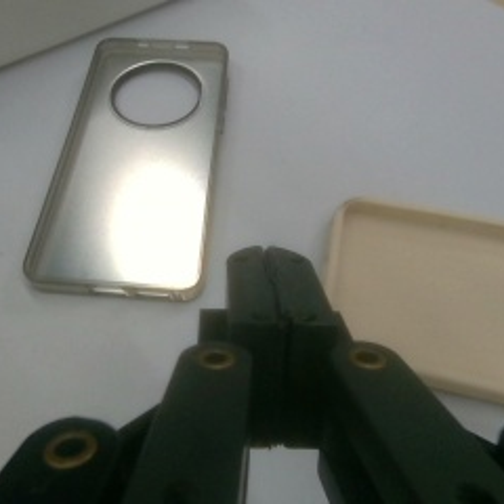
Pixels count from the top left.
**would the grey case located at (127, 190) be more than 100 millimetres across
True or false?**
False

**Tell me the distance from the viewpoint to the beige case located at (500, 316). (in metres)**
Maybe 0.188 metres.

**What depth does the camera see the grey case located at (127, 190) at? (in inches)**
Around 8.9 inches.

